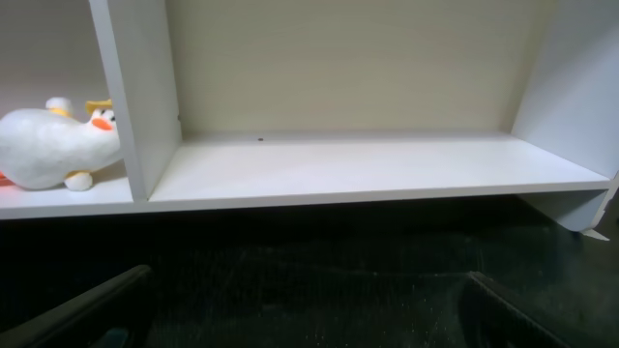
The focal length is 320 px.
How far above or below the gripper's pointing line is the white divider located at column 130, row 19 in the wrist camera image, in cm? No need to be exact. Answer: 6 up
So is the white duck left of the fingers, or right of them? Answer: left
How far is the white divider located at column 130, row 19 laterally from where the fingertips are, in cm? No need to be exact. Answer: 16 left
how far ahead of the gripper tips is the white divider located at column 130, row 19 along its axis
I need it in cm. No need to be exact. Leave out the unit. Answer: 23
